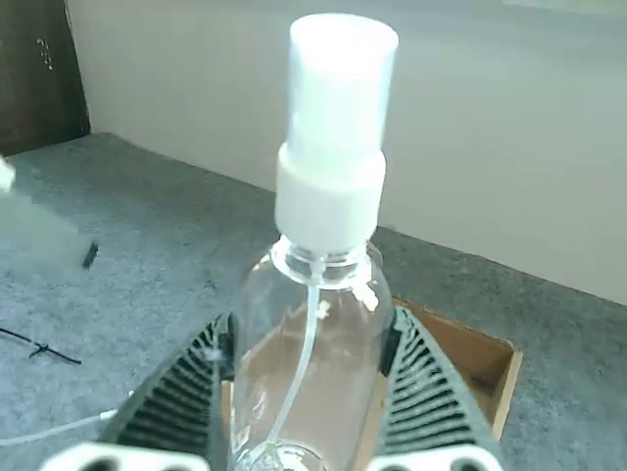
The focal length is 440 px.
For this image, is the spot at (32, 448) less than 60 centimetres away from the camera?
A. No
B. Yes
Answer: B
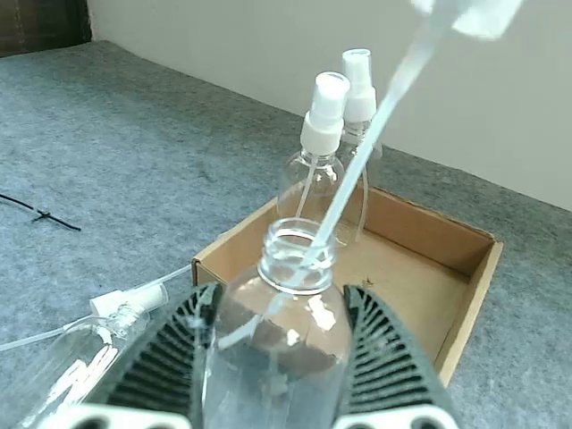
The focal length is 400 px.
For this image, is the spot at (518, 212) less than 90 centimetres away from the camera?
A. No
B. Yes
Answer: B
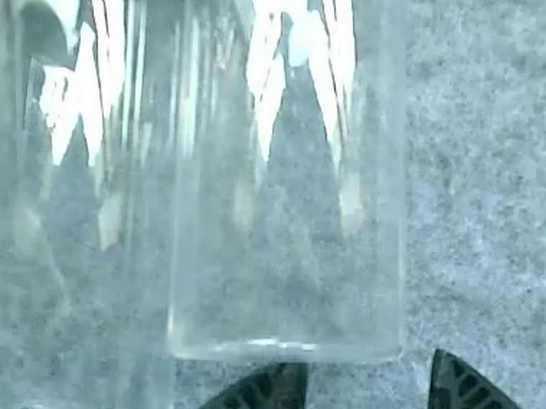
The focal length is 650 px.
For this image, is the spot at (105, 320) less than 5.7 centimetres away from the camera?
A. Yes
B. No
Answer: B
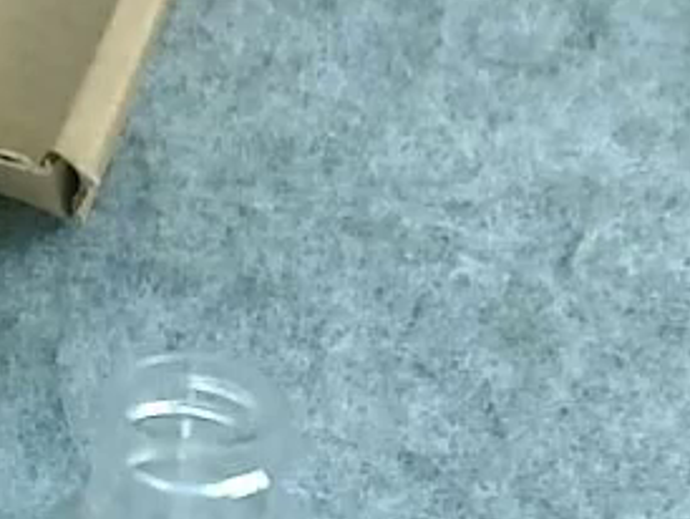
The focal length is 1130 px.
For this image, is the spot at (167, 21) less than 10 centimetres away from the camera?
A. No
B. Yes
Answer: A
